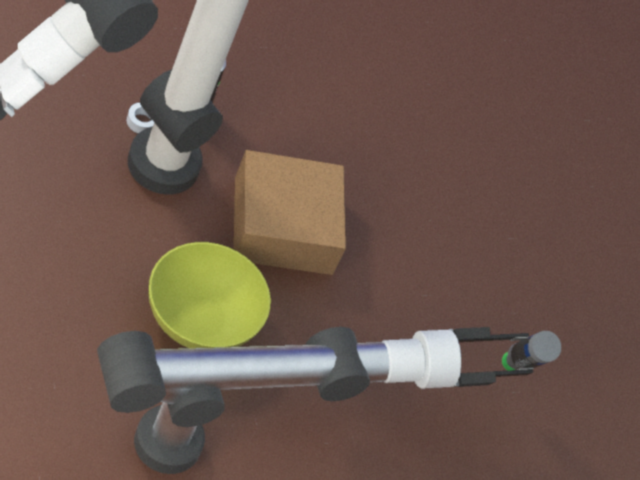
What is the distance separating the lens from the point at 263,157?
2.75m

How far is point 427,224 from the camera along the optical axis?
285.8 cm

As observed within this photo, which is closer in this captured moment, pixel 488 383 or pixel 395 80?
pixel 488 383

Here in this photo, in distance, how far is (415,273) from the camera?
9.163 feet

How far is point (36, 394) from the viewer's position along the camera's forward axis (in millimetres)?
2482

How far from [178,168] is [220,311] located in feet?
0.83

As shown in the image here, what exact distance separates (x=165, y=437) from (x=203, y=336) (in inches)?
9.06

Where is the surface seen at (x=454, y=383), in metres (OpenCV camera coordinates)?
(0.197, 0.210, 2.525)

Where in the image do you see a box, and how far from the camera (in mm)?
(289, 212), 2696 mm

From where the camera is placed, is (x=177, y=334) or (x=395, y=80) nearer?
(x=177, y=334)

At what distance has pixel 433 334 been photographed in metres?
2.52

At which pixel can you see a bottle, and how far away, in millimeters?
(532, 351), 2516 millimeters

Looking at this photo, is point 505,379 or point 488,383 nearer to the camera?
point 488,383

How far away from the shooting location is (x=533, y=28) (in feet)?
10.47

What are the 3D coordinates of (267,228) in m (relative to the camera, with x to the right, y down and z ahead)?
(-0.081, -0.018, 2.667)

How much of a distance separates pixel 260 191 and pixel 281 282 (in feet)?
0.48

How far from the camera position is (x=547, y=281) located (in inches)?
112.53

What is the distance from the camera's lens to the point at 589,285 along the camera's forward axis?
9.442 ft

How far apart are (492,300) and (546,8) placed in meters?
0.70
